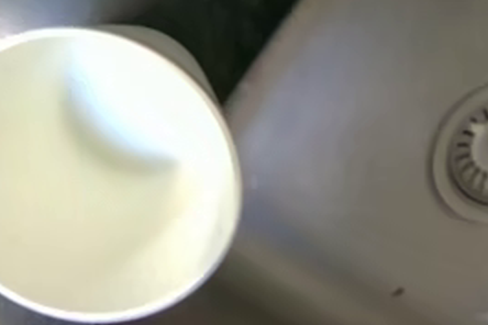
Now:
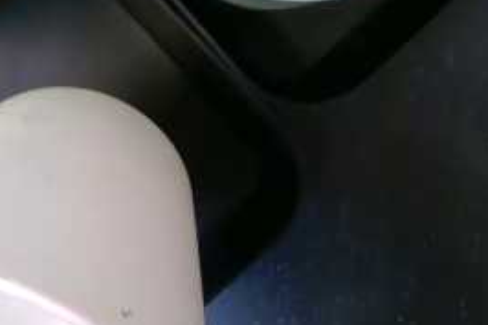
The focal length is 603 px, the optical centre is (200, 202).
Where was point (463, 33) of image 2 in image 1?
out of view
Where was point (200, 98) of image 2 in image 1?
out of view
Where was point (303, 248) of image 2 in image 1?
out of view
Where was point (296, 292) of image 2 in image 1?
out of view
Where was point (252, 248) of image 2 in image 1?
out of view
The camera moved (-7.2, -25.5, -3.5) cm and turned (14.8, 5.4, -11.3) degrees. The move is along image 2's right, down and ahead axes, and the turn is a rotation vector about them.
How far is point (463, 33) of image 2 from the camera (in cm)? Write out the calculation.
In image 1: out of view, so can't triangulate
Depth: about 19.5 cm
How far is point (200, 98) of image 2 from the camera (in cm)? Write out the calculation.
In image 1: out of view, so can't triangulate
Depth: about 19.8 cm
